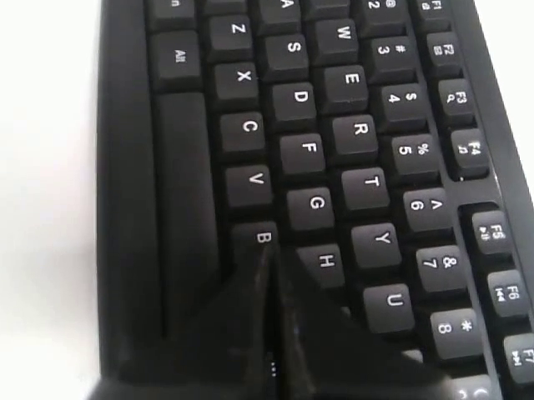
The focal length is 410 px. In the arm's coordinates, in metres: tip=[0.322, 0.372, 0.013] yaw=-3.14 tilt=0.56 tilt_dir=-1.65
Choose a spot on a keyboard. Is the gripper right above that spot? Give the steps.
Keyboard: pixel (332, 129)
Spot straight below the gripper: (270, 297)
Error right in the image: about 0.021 m
Error up in the image: about 0.055 m
Image right, in the arm's axes = (cos(yaw), sin(yaw)) = (cos(-3.14), sin(-3.14)) = (-1.000, -0.002)
Image up, in the arm's axes = (-sin(yaw), cos(yaw)) = (0.002, -1.000)
Move = error right * image right + error up * image up = 0.021 * (-1.000, -0.002) + 0.055 * (0.002, -1.000) = (-0.021, -0.055) m
Target = tip + move = (0.322, 0.372) + (-0.021, -0.055) = (0.301, 0.317) m
Distance to move = sqrt((-0.021)^2 + (-0.055)^2) = 0.059 m
Lined up (within 0.02 m)? 0.059 >= 0.02, so no
